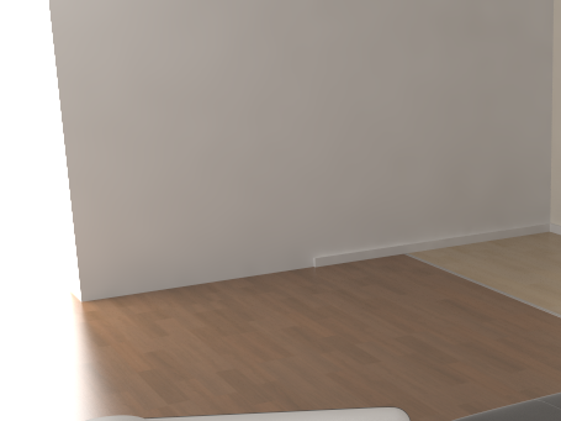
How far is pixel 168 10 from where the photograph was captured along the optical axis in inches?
258

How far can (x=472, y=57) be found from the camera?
7376mm

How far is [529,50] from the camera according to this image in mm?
7543

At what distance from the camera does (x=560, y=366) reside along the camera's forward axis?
503 cm

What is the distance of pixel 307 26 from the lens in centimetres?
689

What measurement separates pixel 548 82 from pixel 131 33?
116 inches

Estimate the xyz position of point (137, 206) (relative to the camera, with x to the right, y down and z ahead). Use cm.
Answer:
(-84, -2, 665)

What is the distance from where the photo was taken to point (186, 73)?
664 cm

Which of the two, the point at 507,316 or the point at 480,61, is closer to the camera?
the point at 507,316

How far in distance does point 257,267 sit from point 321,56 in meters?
1.38

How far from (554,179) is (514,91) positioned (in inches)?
28.2

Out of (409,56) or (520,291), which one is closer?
(520,291)

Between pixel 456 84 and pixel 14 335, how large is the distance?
130 inches

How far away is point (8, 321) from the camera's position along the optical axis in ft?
20.6

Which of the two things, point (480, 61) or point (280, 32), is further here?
point (480, 61)

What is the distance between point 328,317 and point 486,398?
1.49 m

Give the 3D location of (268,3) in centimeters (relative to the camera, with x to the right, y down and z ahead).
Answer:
(-6, -124, 677)

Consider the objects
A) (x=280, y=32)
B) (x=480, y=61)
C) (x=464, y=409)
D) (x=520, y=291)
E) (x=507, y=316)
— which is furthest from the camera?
(x=480, y=61)

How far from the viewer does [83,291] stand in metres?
6.61

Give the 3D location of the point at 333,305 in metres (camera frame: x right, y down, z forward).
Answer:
(0.30, 0.54, 6.25)

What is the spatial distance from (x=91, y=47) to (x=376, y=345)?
7.80 ft

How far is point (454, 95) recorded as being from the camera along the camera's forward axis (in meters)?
7.37

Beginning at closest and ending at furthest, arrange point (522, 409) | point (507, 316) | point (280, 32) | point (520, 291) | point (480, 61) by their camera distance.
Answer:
point (522, 409), point (507, 316), point (520, 291), point (280, 32), point (480, 61)
